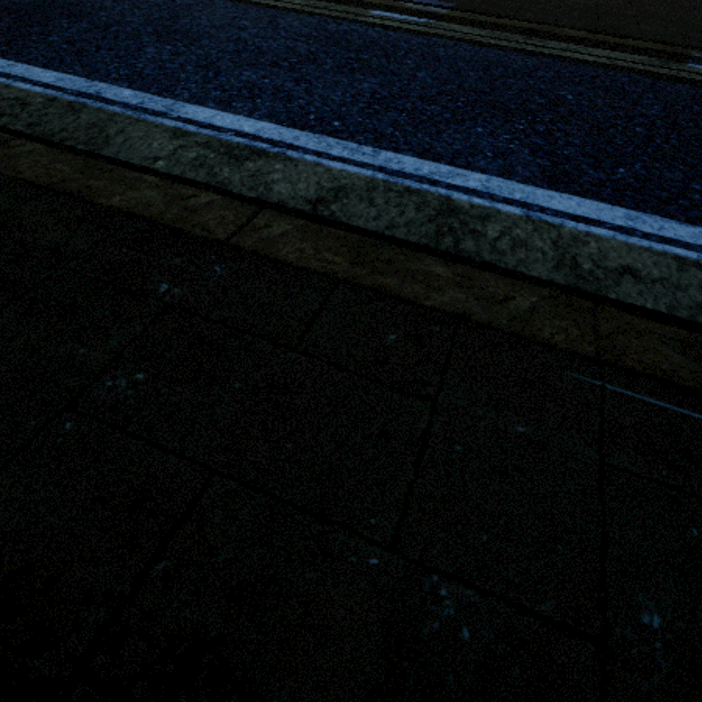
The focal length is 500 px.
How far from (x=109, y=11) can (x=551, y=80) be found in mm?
3668

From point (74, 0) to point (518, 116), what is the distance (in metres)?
4.04

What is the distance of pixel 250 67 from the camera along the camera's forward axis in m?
3.19

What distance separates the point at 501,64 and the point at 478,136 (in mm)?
1624

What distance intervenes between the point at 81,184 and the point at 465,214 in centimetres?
157

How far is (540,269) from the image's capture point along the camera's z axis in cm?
190

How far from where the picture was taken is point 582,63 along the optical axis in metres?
4.07

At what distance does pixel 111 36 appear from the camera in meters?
3.42

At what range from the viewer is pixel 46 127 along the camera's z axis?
2317 millimetres

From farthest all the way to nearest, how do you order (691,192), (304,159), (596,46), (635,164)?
(596,46)
(635,164)
(691,192)
(304,159)

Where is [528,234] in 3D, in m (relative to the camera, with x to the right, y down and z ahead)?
(0.71, -0.48, 2.01)

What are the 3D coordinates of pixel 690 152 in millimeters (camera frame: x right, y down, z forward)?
(1919, -1151, 2835)

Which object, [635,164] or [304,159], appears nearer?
[304,159]

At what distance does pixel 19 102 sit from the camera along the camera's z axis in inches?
96.1

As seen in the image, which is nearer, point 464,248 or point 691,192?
point 464,248

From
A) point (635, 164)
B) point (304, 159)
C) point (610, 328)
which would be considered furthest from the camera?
point (635, 164)

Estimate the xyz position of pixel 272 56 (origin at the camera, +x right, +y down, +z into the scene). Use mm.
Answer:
(-577, -2149, 3414)

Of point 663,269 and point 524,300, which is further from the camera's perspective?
point 663,269

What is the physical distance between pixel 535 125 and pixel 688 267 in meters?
1.41

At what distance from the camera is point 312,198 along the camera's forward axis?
2.08 metres

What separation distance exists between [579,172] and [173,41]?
301 centimetres

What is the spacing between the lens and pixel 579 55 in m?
4.26

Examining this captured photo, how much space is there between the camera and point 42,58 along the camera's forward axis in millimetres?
2948
